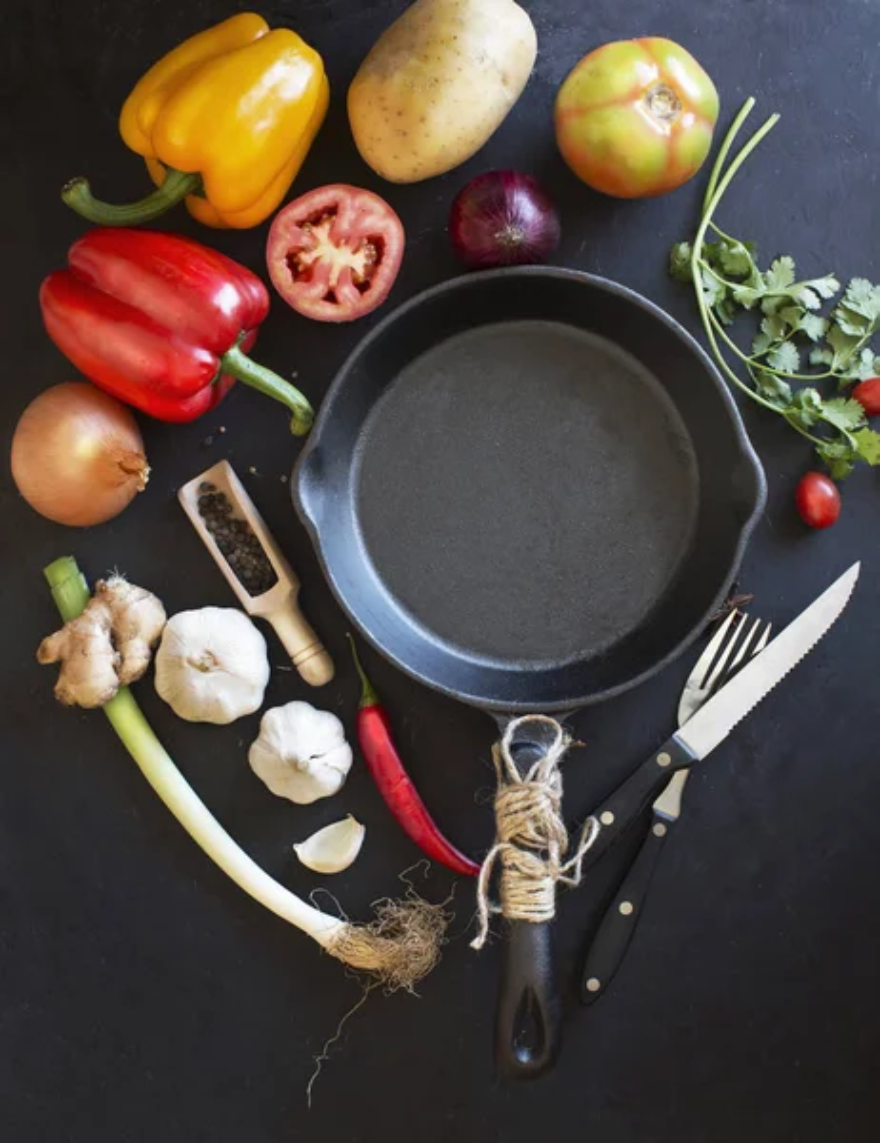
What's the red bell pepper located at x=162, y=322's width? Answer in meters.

0.086 meters.

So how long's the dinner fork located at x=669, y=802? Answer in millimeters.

212 millimeters.

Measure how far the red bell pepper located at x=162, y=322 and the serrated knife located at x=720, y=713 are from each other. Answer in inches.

13.4 inches.

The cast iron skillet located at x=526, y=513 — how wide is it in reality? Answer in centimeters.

23.7 centimeters.

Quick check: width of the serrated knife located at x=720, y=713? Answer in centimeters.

1.8 centimeters.

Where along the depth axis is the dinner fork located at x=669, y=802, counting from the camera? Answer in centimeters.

90.5 centimeters.

